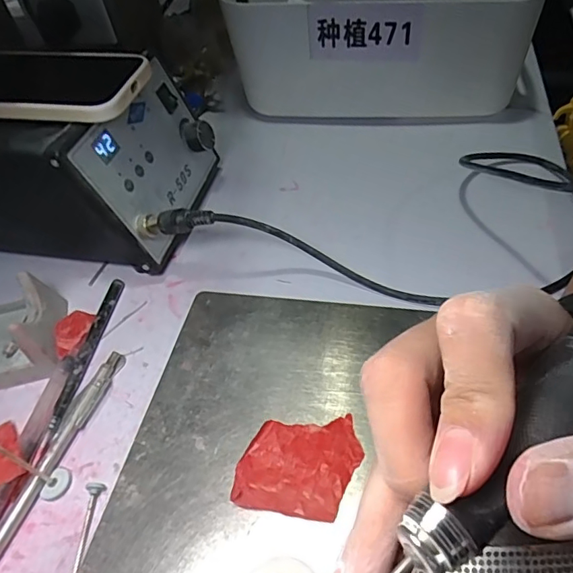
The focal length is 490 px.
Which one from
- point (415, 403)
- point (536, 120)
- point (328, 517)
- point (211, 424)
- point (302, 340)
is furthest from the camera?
point (536, 120)

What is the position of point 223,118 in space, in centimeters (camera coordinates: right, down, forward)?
(-6.4, -17.8, 52.6)

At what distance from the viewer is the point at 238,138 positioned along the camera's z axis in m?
0.497

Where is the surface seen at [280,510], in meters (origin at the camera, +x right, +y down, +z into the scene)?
(-0.002, 0.118, 0.265)

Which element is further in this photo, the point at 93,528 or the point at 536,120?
the point at 536,120

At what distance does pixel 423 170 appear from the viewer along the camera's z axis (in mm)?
442

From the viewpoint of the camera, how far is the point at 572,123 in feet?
1.593

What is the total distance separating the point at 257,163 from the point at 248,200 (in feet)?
0.159

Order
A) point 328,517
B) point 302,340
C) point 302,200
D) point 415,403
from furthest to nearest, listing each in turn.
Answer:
1. point 302,200
2. point 302,340
3. point 328,517
4. point 415,403

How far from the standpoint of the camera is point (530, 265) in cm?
35.6

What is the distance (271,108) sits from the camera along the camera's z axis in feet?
1.667

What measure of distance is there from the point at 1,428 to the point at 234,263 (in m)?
0.181

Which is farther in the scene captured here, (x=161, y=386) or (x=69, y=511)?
(x=161, y=386)

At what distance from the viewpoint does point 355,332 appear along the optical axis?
335mm

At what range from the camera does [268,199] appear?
0.439 metres

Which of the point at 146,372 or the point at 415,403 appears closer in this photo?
the point at 415,403

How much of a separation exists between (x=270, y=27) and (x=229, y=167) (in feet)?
0.420

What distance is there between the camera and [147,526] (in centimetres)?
27.1

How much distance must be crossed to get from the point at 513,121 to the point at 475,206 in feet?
0.501

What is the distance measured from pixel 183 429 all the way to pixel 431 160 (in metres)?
0.318

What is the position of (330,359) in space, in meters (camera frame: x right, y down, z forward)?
(0.030, 0.048, 0.321)

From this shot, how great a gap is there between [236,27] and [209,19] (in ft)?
0.517

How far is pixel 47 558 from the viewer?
269 millimetres
